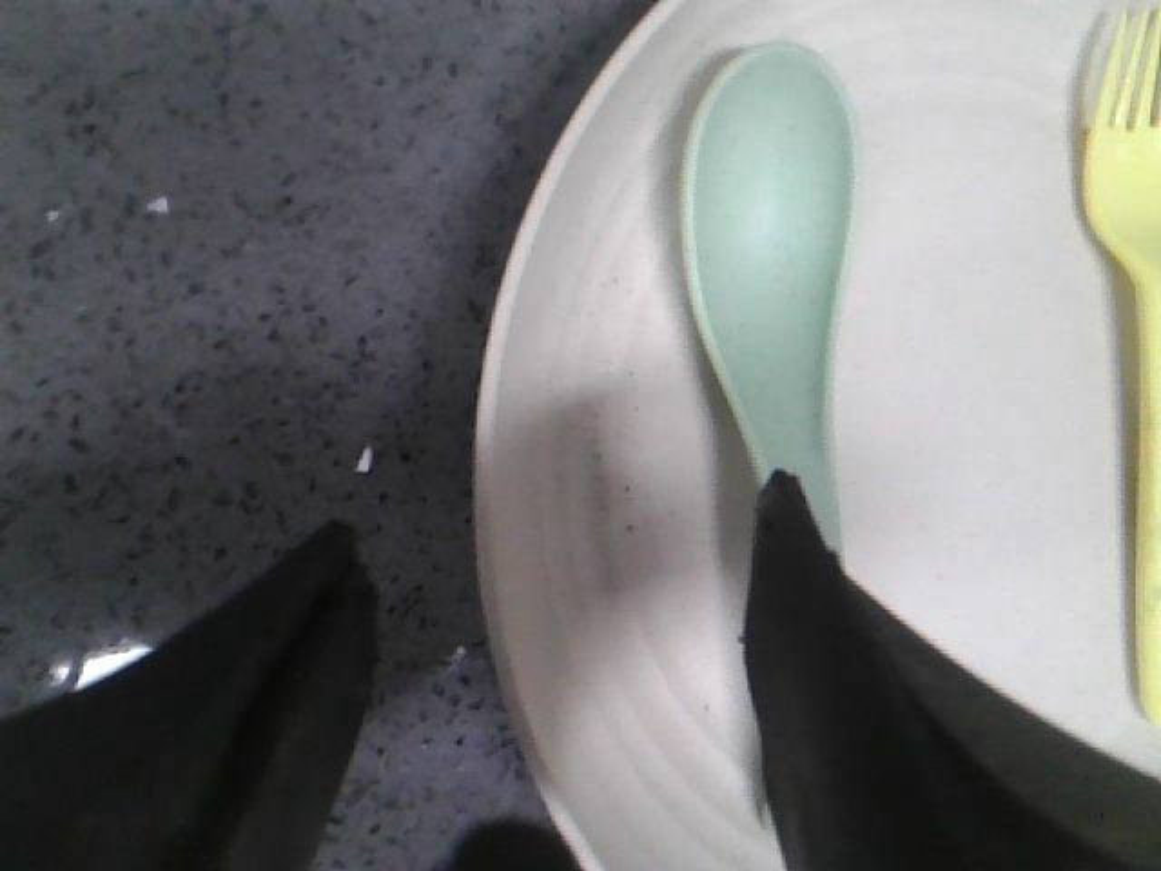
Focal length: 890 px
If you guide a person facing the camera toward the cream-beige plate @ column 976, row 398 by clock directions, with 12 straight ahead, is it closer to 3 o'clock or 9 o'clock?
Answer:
9 o'clock
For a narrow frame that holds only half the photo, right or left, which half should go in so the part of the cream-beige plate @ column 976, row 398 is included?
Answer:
Right
